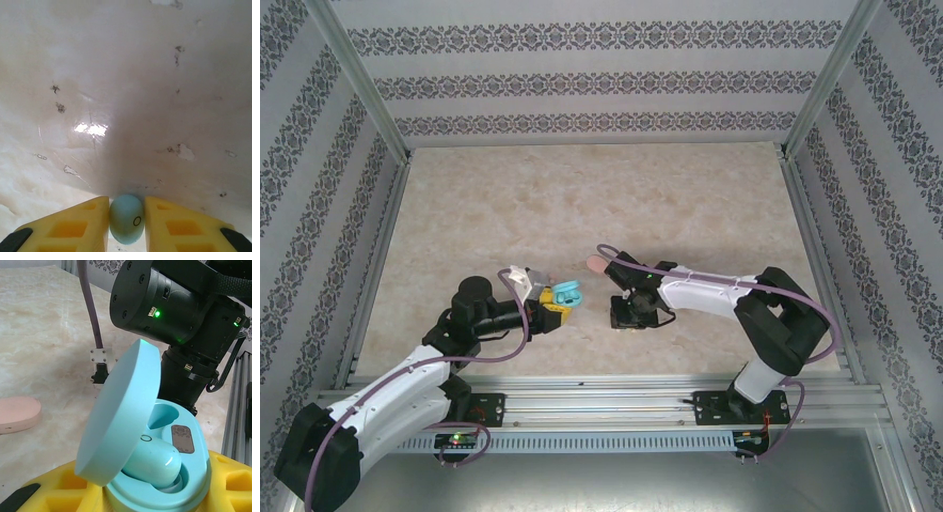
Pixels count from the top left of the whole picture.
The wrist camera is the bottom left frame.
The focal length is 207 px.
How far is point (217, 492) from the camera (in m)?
0.06
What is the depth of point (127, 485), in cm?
6.6
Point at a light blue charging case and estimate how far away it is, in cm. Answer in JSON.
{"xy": [192, 470], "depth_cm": 7.2}
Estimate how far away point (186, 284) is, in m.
0.15
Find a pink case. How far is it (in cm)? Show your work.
Position in the image: (13, 415)
Edge pixels: (15, 396), (15, 431)
Span in pixels = 431 - 396 = 35 px
Physical span ≈ 4.4 cm
Depth = focal length × physical span / span in pixels = 207 × 4.4 / 35 = 26.0 cm
